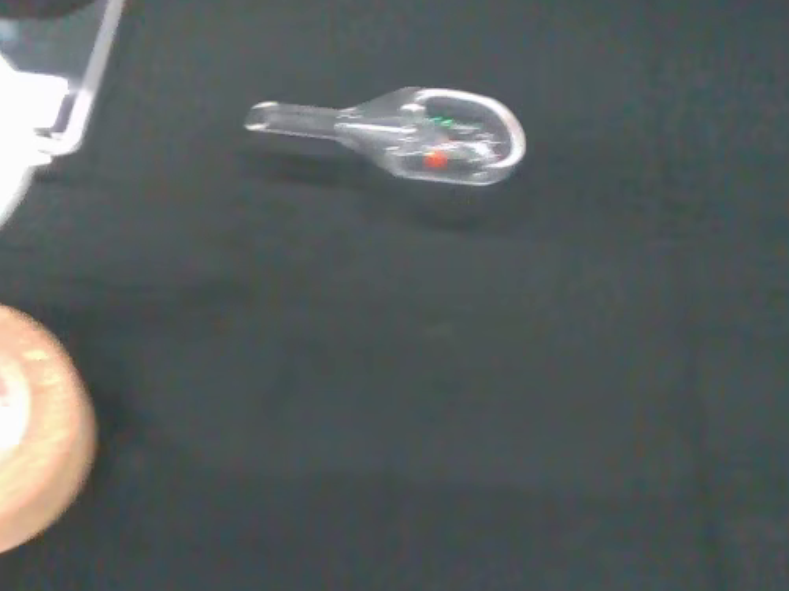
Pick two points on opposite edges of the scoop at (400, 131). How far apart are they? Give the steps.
True size ≈ 11.4 cm
Opposite edges: (249, 112), (527, 147)
Size in pixels = √((527 − 249)² + (147 − 112)²) = 280 px
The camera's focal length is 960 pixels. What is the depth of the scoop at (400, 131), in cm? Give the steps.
Distance = focal length × true size ÷ size in pixels = 960 × 11.4 ÷ 280 = 39.1 cm
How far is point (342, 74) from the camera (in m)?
0.409
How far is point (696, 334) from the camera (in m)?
0.383
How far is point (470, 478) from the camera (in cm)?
34.1
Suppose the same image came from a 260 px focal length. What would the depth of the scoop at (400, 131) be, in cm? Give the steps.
Distance = focal length × true size ÷ size in pixels = 260 × 11.4 ÷ 280 = 10.6 cm
